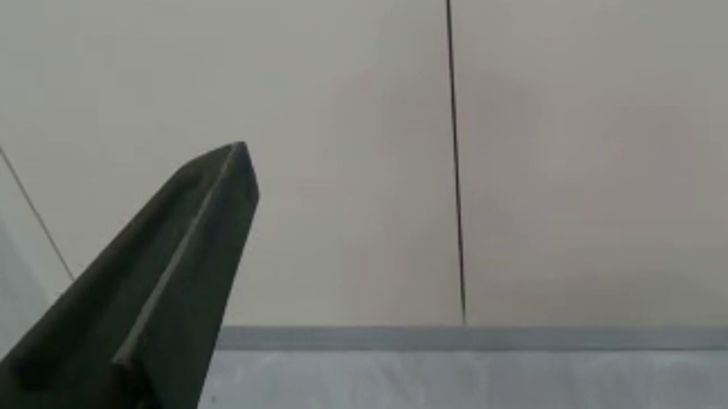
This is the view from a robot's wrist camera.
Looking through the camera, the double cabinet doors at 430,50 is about 541 millimeters away.
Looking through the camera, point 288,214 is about 669 millimeters away.
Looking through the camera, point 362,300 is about 736 millimeters away.
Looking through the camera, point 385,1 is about 520 millimeters away.
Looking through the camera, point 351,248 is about 690 millimeters away.
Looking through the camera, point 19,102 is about 623 millimeters away.
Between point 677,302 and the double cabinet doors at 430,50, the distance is 367 millimeters.
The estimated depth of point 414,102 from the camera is 573 millimeters.
